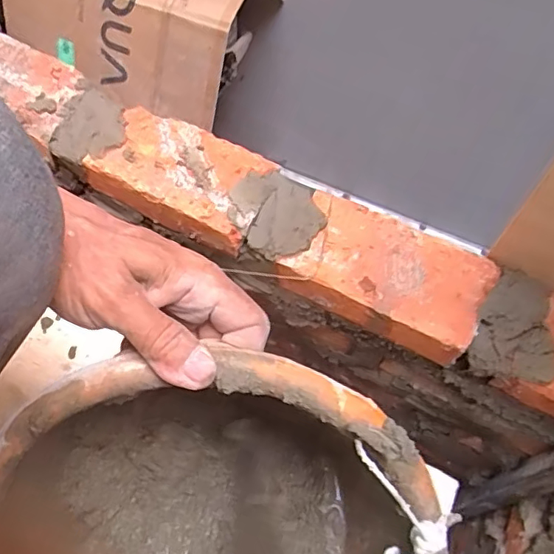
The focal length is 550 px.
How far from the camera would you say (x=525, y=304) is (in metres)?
0.526

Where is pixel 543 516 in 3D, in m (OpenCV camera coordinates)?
(0.269, 0.245, 0.576)

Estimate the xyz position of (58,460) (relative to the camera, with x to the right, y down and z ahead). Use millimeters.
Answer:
(-146, 123, 344)

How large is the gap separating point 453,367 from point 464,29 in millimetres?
1182

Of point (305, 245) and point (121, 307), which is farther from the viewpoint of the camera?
point (305, 245)

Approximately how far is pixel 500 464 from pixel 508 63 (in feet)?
3.802

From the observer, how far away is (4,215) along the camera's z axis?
156mm

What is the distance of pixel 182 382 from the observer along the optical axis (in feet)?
0.804

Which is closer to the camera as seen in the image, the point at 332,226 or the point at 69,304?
the point at 69,304

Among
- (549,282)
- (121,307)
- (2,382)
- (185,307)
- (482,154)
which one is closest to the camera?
(121,307)

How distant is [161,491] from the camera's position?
0.373 m

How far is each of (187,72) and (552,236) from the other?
1.201 meters

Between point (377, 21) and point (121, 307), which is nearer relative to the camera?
point (121, 307)

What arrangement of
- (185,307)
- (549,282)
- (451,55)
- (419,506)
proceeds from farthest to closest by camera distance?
(451,55), (549,282), (419,506), (185,307)

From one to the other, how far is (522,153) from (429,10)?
50.7 cm

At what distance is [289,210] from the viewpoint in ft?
1.802

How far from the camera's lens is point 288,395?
0.262m

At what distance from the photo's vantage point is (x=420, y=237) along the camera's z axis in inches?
21.68

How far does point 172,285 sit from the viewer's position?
0.253 metres

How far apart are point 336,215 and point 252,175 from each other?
94 mm

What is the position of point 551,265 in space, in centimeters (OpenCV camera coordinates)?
(24.2, -0.8, 52.2)

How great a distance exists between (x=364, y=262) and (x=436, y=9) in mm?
1152

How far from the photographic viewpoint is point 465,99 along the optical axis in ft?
5.432
